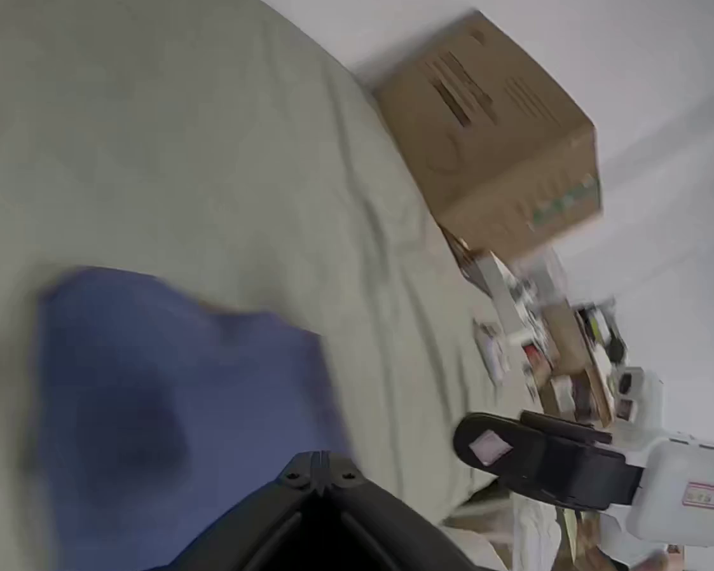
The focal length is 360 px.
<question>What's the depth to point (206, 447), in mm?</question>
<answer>177 millimetres</answer>
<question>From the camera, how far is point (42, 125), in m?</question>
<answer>0.168 metres</answer>
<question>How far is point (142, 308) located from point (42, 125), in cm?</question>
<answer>15.5 centimetres</answer>
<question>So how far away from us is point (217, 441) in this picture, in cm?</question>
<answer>18.5 centimetres</answer>
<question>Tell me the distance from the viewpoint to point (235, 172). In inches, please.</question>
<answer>12.7 inches</answer>
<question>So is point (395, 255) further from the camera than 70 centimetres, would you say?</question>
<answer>no</answer>
